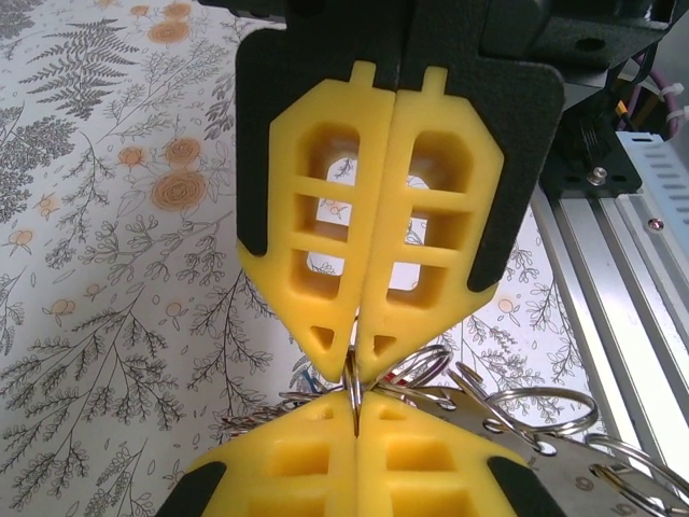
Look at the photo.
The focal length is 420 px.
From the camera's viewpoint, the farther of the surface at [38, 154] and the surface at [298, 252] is the surface at [38, 154].
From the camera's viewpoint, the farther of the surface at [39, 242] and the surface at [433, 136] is the surface at [39, 242].
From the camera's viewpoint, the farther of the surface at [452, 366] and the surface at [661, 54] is the surface at [661, 54].
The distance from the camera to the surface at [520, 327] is 251 mm.
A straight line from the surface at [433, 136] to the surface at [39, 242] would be 302 mm long.
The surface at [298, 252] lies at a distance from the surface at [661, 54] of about 475 mm.
